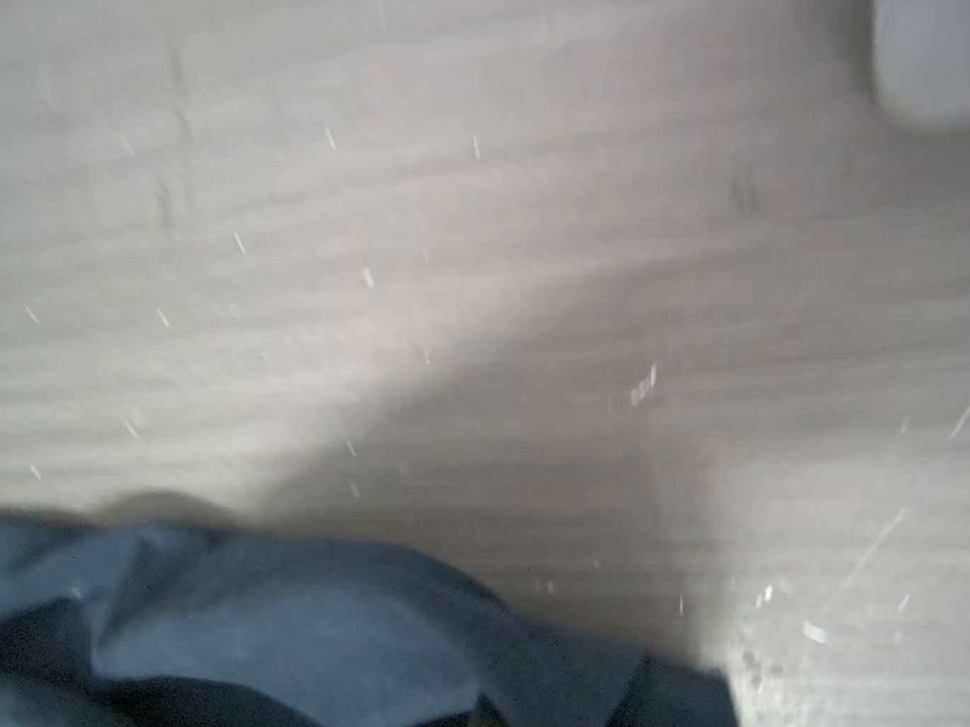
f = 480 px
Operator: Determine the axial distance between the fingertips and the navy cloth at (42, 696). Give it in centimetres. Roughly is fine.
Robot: 6 cm
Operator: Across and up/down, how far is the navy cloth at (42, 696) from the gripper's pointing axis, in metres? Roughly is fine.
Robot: left: 0.19 m, down: 0.09 m
